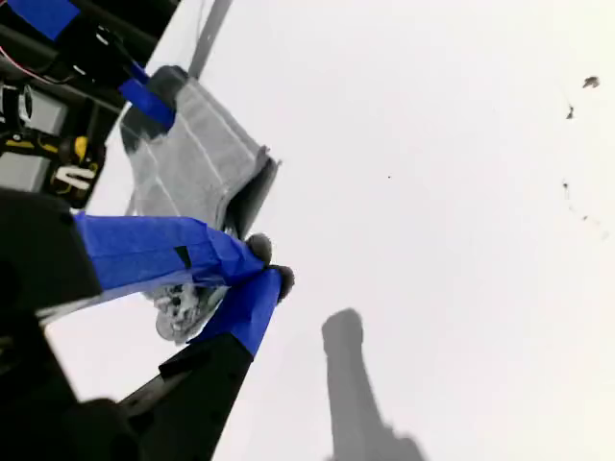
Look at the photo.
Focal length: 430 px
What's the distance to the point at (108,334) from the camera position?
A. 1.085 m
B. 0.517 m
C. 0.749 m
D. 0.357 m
D.
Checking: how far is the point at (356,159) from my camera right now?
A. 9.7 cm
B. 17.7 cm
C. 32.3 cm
B.
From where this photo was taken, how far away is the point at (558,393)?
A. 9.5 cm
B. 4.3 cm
A.
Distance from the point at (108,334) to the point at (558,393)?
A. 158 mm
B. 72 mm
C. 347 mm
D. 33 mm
C.
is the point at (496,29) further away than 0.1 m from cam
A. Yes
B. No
A.
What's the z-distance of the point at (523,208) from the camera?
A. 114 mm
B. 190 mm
A.
